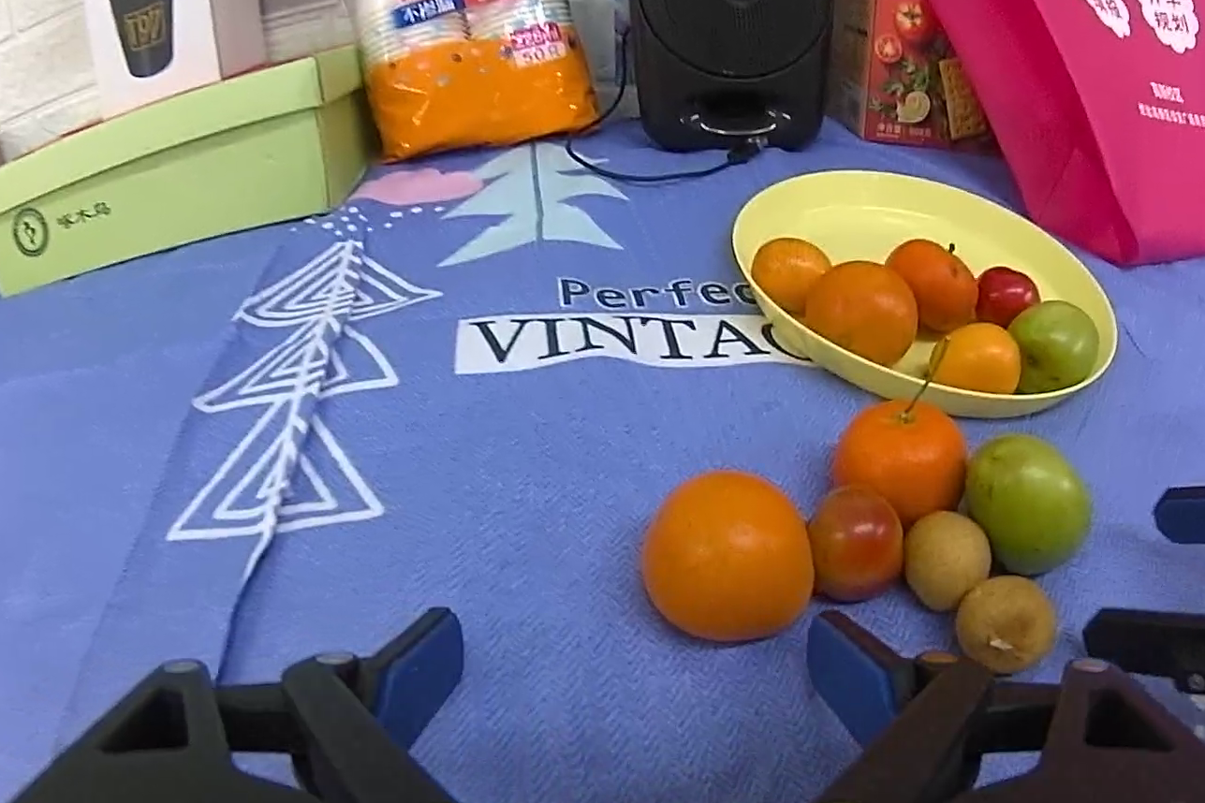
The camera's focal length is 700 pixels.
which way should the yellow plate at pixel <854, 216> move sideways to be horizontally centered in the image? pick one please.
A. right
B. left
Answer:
B. left
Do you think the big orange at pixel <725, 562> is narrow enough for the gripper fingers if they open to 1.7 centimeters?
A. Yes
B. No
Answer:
B. No
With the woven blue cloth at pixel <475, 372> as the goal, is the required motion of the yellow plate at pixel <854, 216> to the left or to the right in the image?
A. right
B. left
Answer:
B. left
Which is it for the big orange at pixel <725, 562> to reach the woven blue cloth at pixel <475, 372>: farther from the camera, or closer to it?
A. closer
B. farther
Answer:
B. farther
